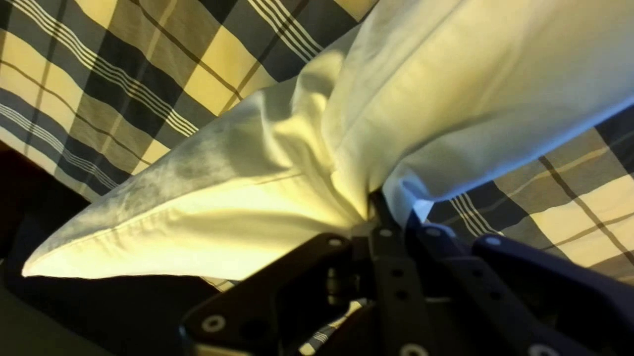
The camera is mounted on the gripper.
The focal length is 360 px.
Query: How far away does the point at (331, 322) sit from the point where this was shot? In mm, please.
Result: 119 millimetres
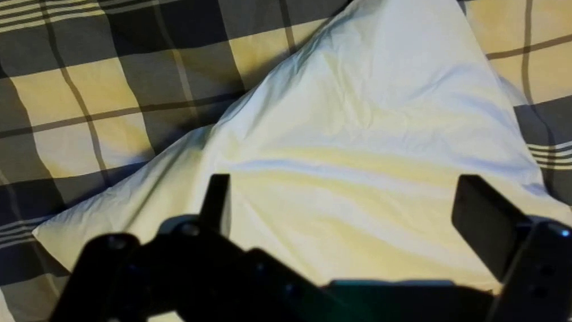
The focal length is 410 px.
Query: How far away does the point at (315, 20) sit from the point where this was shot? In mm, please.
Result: 516 millimetres
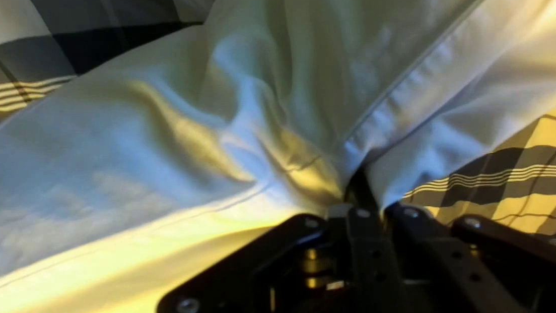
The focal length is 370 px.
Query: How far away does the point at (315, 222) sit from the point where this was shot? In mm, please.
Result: 119 millimetres
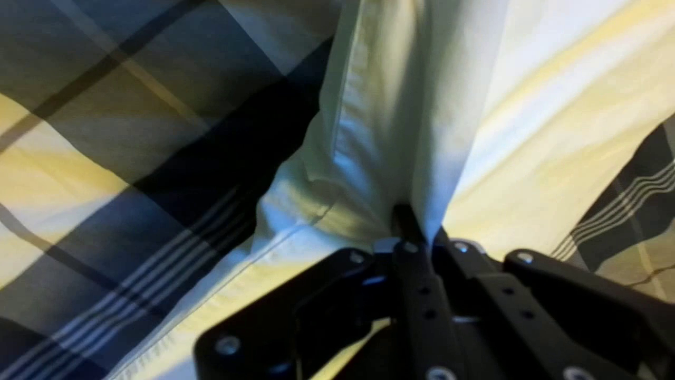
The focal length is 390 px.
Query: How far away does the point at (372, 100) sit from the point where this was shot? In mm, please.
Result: 155 millimetres
